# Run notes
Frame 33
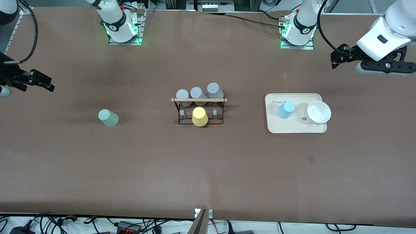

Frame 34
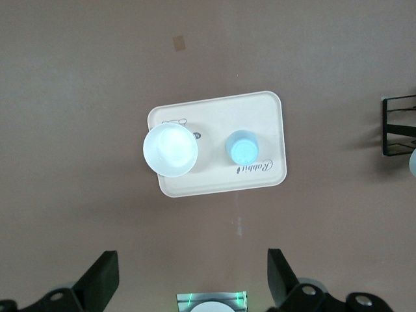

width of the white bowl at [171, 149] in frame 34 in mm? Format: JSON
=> {"result_mm": 117}
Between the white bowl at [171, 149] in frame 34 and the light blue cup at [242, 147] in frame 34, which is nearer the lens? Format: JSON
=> {"result": "light blue cup"}
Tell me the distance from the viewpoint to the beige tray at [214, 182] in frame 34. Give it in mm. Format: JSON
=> {"result_mm": 610}
